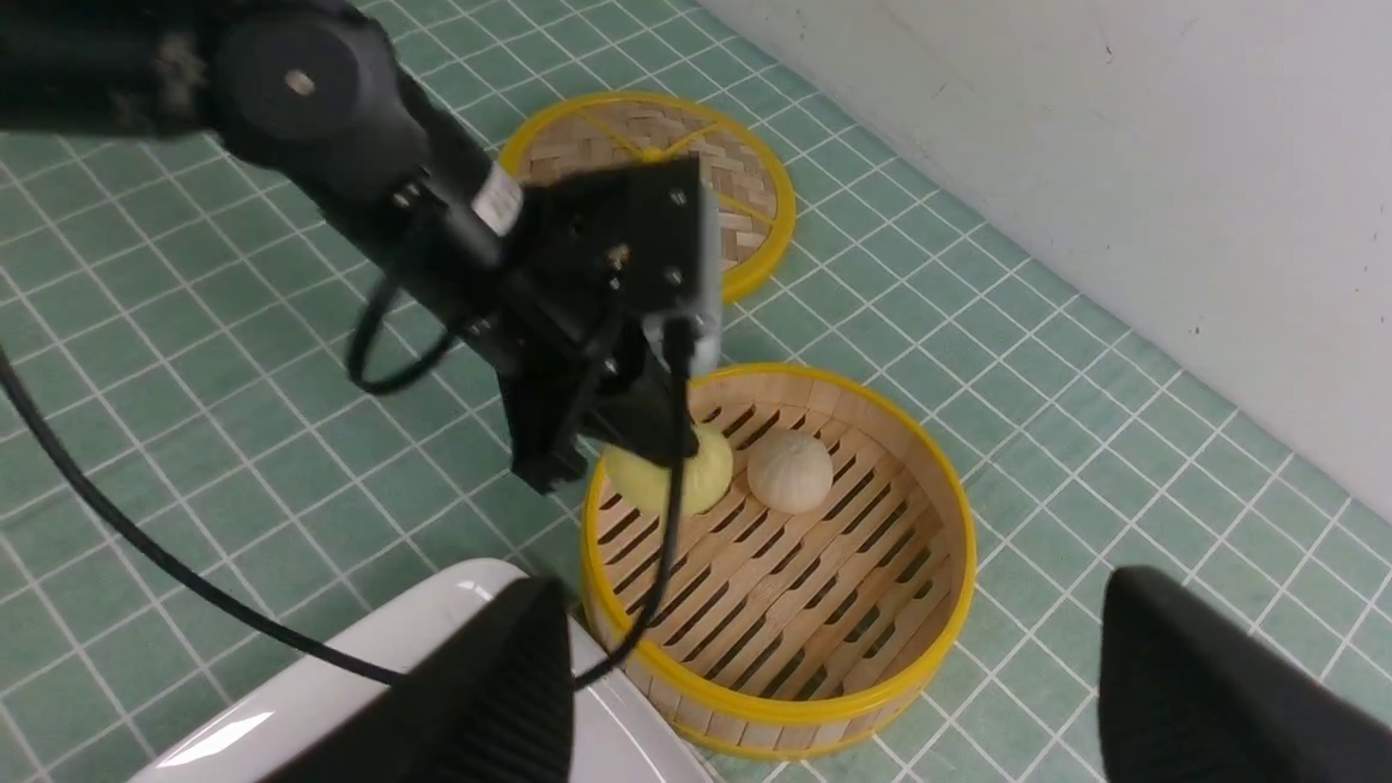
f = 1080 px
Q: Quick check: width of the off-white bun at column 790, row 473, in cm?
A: 5.1 cm.
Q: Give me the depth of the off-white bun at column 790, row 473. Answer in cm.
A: 63.5 cm.
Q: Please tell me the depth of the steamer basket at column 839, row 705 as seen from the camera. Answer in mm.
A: 550 mm.
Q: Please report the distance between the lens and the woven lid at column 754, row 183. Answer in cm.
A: 83.8 cm.
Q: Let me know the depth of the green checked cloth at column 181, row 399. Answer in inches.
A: 26.2 in.
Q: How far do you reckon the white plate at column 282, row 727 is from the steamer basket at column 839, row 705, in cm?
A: 28.0 cm.
